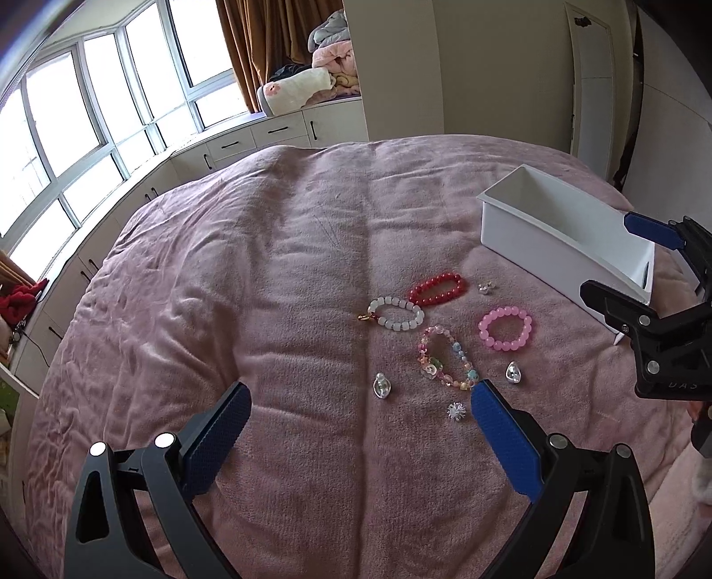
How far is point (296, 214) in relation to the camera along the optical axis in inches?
19.62

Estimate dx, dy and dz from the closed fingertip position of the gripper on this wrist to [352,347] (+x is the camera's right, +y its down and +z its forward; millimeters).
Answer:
(-7, 13, 191)

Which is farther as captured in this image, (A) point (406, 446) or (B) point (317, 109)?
(B) point (317, 109)

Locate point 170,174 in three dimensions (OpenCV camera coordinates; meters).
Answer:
(-1.358, -0.955, 1.450)

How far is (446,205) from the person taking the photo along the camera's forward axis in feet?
1.572

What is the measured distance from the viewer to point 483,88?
0.904 metres

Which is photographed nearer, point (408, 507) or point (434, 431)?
point (408, 507)

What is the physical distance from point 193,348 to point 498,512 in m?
0.421

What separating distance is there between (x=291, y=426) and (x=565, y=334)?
1.172 feet

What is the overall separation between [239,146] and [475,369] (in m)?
1.832

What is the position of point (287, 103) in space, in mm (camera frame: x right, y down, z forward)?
(-408, -1164, 1208)

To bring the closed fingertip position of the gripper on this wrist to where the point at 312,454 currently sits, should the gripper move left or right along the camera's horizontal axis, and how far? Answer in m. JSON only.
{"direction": "left", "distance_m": 0.047}

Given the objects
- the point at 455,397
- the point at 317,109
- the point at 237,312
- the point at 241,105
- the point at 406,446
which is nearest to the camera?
the point at 406,446

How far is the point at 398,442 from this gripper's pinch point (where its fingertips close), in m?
0.162

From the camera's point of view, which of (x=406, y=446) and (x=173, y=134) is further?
(x=173, y=134)

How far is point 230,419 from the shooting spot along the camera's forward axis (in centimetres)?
8.8

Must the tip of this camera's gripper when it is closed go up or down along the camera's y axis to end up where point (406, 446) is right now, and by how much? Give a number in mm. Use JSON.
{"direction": "down", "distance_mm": 105}

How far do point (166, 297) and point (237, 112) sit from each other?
2150mm

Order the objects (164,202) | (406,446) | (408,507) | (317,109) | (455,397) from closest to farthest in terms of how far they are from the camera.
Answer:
(408,507) < (406,446) < (455,397) < (164,202) < (317,109)

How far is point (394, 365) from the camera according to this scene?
1.001 feet

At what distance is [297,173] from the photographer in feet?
2.045

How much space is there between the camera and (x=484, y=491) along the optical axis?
0.206m

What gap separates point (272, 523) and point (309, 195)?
564 mm

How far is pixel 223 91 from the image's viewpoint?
1.519 metres

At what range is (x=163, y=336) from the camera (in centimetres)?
34.0

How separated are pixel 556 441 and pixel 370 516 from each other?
22.2 centimetres

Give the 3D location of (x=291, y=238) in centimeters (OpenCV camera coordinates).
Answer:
(-11.6, -11.9, 45.1)
